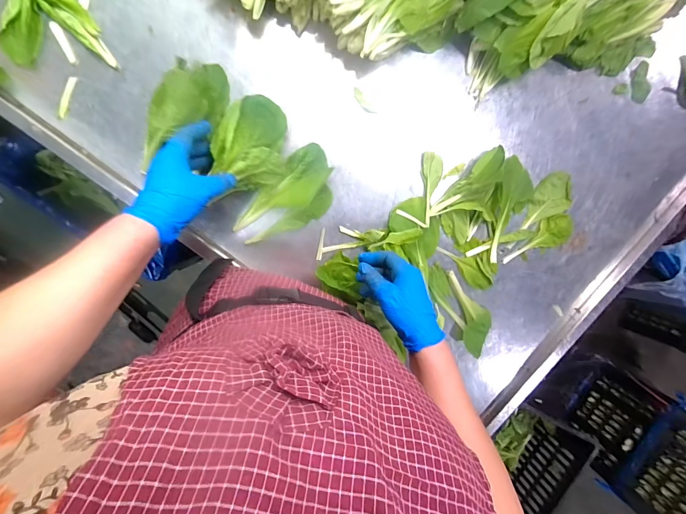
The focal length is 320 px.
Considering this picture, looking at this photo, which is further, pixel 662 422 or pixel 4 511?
pixel 662 422

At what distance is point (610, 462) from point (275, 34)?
1.38 m

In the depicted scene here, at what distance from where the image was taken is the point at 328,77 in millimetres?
510

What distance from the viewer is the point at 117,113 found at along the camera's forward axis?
46.0cm

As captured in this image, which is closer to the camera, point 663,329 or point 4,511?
point 4,511

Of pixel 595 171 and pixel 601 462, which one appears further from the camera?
pixel 601 462

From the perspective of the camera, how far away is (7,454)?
15.2cm

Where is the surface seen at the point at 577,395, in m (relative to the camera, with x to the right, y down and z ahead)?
(0.818, 0.482, 1.126)

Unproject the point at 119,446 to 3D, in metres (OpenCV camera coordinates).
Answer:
(-0.107, 0.091, 0.154)

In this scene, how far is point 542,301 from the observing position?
0.55 m

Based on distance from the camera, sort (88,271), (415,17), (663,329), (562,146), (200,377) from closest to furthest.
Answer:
1. (200,377)
2. (88,271)
3. (415,17)
4. (562,146)
5. (663,329)

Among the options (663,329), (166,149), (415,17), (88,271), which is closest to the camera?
(88,271)

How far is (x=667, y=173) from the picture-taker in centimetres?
51.4

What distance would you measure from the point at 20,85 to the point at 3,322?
1.289ft

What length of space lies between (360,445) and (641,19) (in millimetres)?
645

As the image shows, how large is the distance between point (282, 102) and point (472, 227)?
0.35 meters

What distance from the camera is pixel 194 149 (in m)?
0.41

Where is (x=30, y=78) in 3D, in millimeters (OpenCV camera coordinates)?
(-439, -251, 453)

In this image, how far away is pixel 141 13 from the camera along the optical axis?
0.45 m

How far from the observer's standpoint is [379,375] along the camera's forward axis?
0.26 metres

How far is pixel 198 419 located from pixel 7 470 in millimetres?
80

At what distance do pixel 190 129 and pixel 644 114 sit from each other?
2.157ft

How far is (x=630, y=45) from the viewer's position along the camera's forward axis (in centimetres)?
48.2
